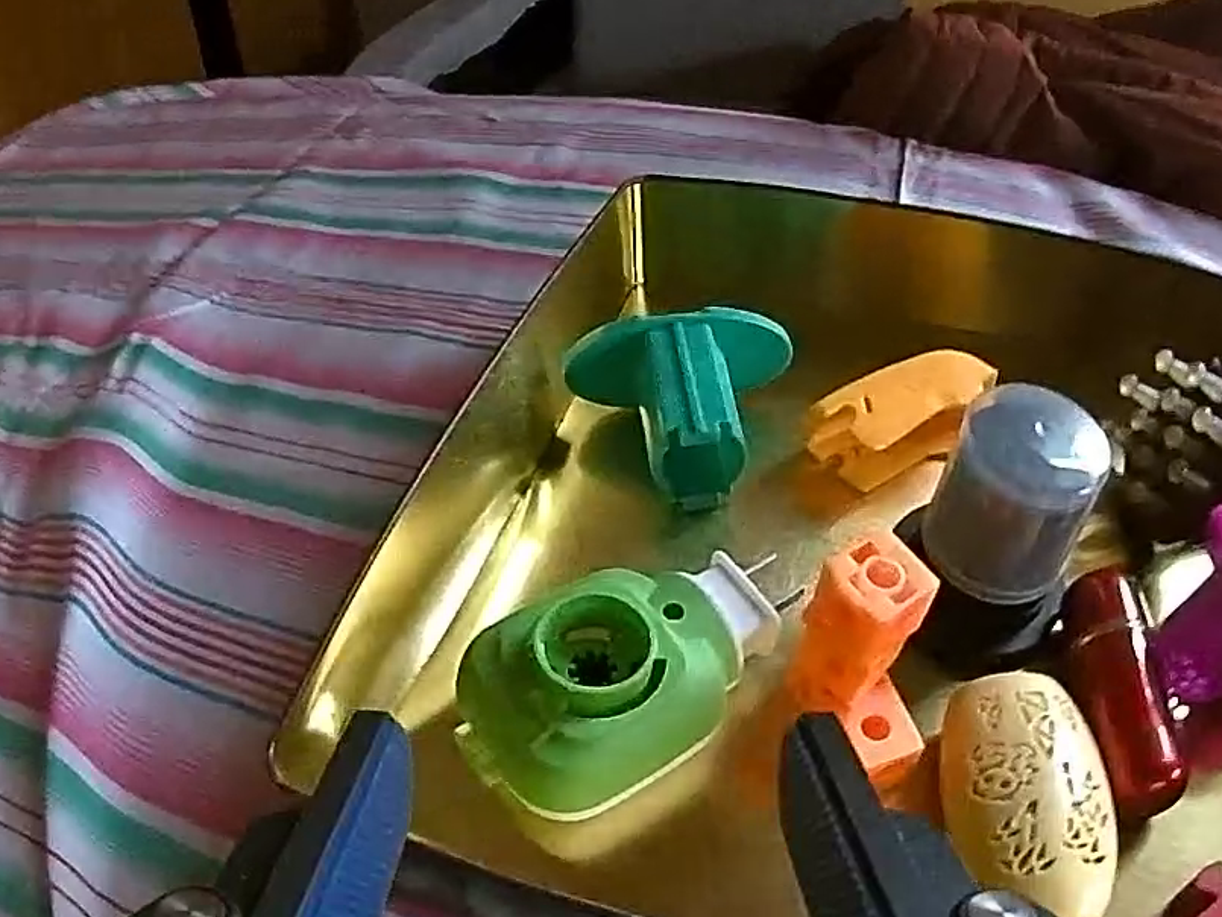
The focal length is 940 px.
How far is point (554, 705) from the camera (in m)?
0.20
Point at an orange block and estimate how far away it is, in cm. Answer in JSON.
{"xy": [866, 639], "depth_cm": 20.0}
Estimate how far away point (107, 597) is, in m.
0.28
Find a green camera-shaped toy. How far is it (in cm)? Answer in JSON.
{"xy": [600, 700], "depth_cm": 20.1}
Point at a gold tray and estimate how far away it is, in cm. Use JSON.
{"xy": [919, 245], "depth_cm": 34.1}
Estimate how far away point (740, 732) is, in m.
0.24
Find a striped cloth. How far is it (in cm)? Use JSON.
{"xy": [129, 397], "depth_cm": 35.6}
